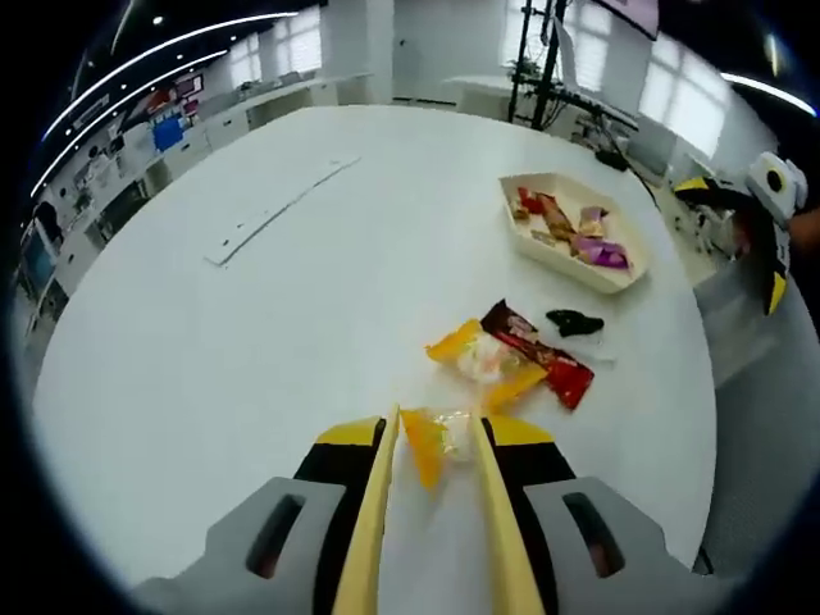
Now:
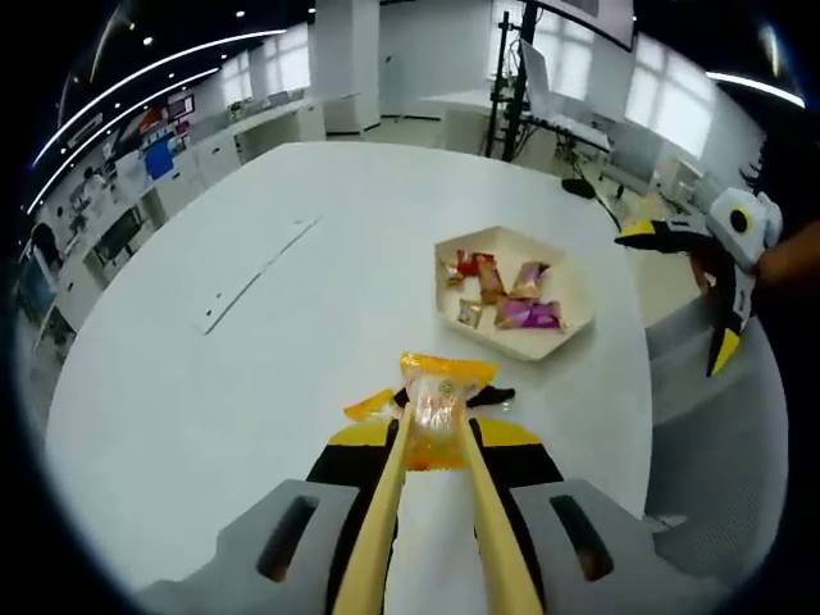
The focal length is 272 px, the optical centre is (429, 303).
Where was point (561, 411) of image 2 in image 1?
[644, 350]
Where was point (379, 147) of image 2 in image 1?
[406, 110]
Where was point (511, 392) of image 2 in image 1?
[600, 322]
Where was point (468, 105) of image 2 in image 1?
[487, 87]
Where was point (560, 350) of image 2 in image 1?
[630, 291]
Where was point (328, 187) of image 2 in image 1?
[362, 136]
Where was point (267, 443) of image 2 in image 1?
[296, 393]
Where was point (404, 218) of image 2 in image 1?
[451, 162]
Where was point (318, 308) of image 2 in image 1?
[366, 232]
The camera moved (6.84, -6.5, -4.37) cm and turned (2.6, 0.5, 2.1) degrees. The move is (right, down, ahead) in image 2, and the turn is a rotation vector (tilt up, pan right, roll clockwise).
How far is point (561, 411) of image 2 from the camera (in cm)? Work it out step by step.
In image 1: (644, 350)
Lens distortion: too large to triangulate
Estimated depth ≈ 23.8 cm
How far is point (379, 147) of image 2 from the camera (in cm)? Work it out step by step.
In image 1: (406, 110)
Lens distortion: too large to triangulate
Estimated depth ≈ 72.9 cm
